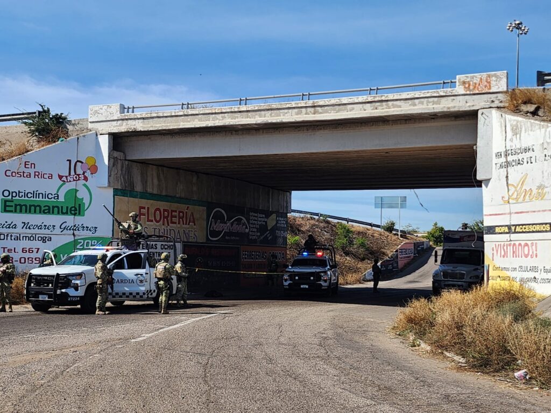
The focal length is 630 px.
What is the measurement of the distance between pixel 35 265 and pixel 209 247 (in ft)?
33.3

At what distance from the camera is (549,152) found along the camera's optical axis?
17.6 m

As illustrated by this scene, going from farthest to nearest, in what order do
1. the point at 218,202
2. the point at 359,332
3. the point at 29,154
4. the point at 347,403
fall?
the point at 218,202 > the point at 29,154 > the point at 359,332 > the point at 347,403

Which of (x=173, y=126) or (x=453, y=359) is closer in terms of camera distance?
(x=453, y=359)

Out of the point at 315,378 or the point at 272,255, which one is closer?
the point at 315,378

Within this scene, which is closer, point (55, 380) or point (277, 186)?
point (55, 380)

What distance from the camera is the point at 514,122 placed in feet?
62.7

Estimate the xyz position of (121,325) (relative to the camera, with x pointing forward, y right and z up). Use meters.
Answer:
(14.75, -3.60, -2.78)

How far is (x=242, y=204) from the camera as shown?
3581 cm

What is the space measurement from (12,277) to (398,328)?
11.4 metres

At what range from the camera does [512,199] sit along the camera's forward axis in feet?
61.9

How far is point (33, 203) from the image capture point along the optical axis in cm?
2442

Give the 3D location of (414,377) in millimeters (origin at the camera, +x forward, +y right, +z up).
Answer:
(9102, 1995, -2460)

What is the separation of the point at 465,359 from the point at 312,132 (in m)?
14.6

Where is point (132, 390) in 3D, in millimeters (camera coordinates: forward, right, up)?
(7695, -1746, -2237)

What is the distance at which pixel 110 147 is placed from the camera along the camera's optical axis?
2631 cm

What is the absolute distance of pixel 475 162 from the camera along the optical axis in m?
26.3

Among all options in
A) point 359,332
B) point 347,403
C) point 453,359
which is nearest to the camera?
point 347,403

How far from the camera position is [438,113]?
68.5 feet

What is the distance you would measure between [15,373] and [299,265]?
19.9 metres

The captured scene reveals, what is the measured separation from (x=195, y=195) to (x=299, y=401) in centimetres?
2481

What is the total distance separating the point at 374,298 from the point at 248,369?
63.5ft

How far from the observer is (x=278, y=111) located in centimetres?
2331
